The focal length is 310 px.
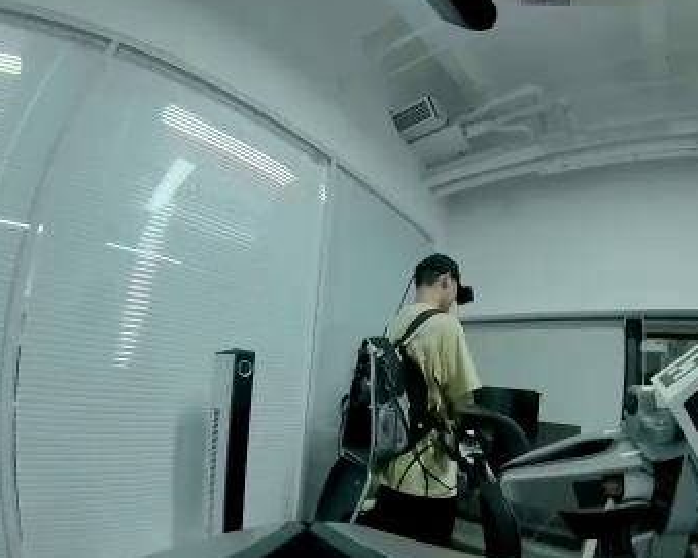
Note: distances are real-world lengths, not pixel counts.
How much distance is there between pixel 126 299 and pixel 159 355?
0.219m

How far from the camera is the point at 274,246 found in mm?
1400

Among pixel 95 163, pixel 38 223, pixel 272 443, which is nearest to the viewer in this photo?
pixel 38 223

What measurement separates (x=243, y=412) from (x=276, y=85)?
5.466ft

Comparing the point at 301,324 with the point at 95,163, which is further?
the point at 301,324

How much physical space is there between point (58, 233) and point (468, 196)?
117.15 inches

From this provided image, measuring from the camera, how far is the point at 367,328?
182.2cm

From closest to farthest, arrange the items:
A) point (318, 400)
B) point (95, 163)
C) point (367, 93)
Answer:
point (95, 163), point (318, 400), point (367, 93)

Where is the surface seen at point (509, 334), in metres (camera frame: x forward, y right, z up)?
(2.361, 1.295, -0.391)

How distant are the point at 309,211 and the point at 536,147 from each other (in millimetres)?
1786

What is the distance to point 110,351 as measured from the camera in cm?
79.9

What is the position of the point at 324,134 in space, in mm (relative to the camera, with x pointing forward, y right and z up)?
(1837, -130, 851)

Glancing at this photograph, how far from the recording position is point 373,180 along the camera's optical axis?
2.137 m

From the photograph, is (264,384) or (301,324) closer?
(264,384)

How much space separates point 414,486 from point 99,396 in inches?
44.17

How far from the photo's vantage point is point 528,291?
7.552ft

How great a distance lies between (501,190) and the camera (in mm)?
2704

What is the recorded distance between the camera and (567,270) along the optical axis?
7.088 ft

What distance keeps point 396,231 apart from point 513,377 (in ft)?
4.682

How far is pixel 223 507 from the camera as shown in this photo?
2.193 feet

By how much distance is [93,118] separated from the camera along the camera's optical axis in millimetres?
884

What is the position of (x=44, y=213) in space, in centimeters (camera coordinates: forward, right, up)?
(72.5, -91.2, 27.3)

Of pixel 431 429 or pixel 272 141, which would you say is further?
pixel 272 141
